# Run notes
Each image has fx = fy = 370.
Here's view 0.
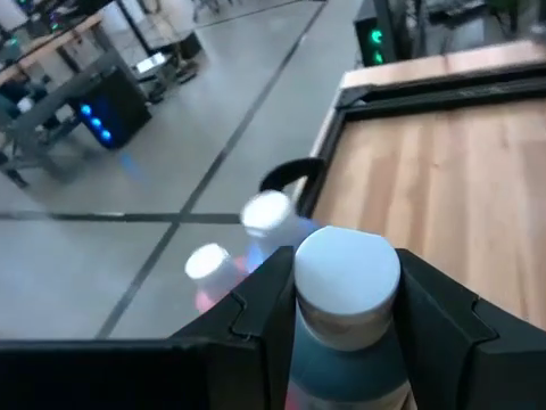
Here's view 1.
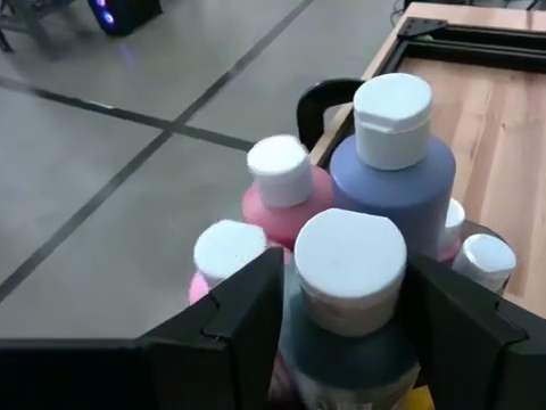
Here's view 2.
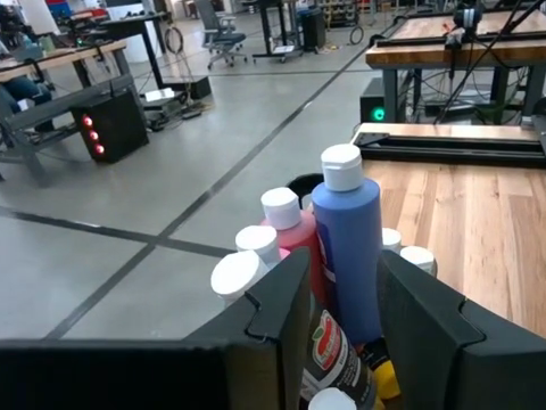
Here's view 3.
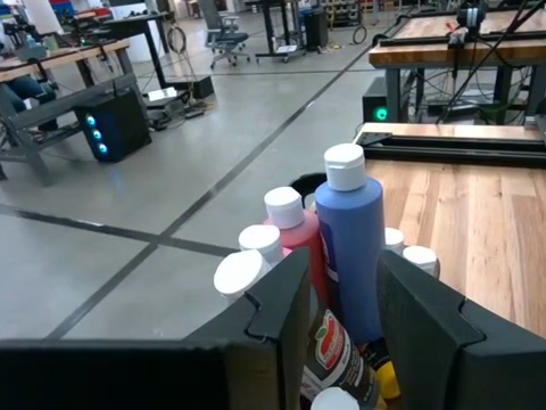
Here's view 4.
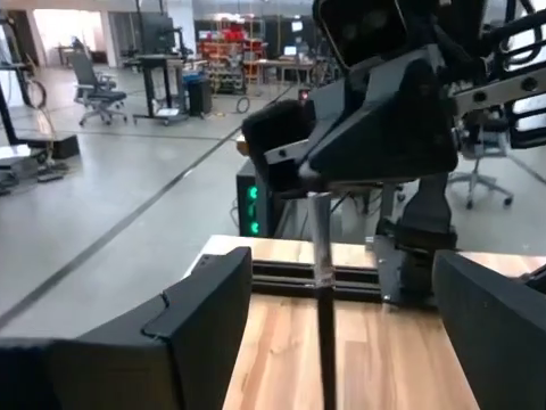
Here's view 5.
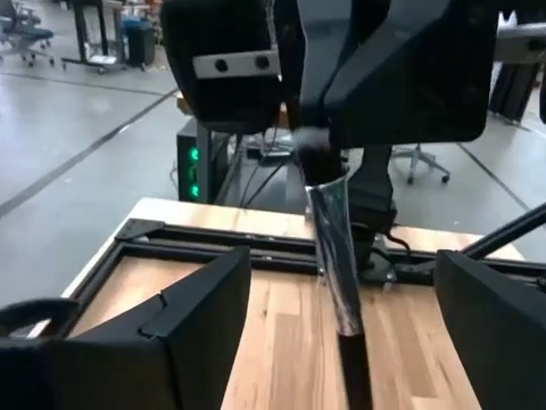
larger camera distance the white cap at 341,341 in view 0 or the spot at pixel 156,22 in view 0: the spot at pixel 156,22 in view 0
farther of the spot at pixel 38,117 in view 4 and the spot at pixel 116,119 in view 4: the spot at pixel 116,119 in view 4
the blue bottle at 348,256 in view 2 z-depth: 26.4 cm
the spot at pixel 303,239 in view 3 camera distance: 27.3 cm
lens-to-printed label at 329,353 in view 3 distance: 20.5 cm
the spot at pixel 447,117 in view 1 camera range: 41.2 cm
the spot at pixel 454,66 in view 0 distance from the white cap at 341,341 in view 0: 63.4 cm
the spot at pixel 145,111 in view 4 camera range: 587.6 cm
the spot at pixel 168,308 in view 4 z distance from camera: 7.2 cm
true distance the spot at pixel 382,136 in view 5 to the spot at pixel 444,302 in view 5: 4.8 cm
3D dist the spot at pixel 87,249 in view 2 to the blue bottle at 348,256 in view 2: 219.6 cm
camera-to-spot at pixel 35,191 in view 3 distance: 295.9 cm
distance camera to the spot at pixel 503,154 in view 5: 390.1 cm
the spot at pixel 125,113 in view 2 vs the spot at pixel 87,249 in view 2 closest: the spot at pixel 87,249 in view 2
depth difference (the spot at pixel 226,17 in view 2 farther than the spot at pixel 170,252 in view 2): 421.0 cm
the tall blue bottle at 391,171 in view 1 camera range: 13.3 cm
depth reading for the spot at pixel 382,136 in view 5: 9.9 cm
